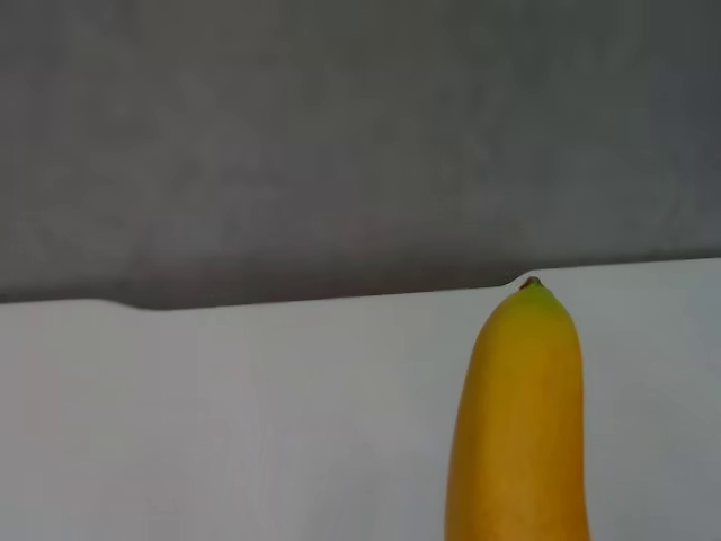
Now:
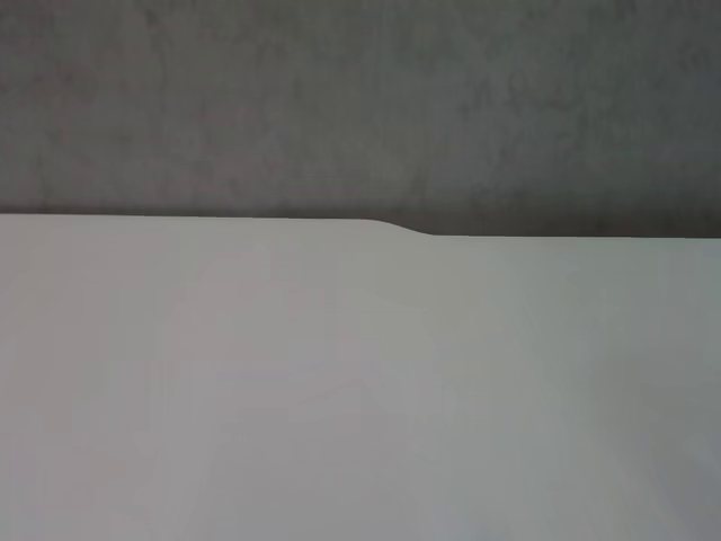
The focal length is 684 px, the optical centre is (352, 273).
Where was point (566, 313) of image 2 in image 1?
[282, 379]
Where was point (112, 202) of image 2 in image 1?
out of view
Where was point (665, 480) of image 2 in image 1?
out of view
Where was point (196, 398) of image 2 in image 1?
out of view
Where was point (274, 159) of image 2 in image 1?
out of view
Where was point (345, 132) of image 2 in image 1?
[47, 205]
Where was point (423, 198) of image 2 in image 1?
[149, 266]
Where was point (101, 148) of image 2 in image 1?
out of view
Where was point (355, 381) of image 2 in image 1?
[45, 486]
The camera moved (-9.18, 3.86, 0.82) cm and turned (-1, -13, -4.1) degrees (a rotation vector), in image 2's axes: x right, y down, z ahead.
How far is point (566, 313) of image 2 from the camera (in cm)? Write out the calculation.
In image 1: (282, 379)
Lens distortion: small
With the camera's turn undone = (282, 379) rotated by (1, 13, 4.1) degrees = (431, 367)
Shift in x = 431 − 566 = -135 px
Pixels from centre = 431 − 352 = 79 px
Depth = (focal length × move right − pixels from centre × move ahead) / shift = (684 × (-9.18) − 79 × 0.82) / (-135) = (-6279.12 − 64.78) / (-135) = -6343.9 / (-135) = 47.0 cm
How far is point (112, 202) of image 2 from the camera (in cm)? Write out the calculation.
In image 1: out of view, so can't triangulate
Estimated depth ≈ 56.5 cm
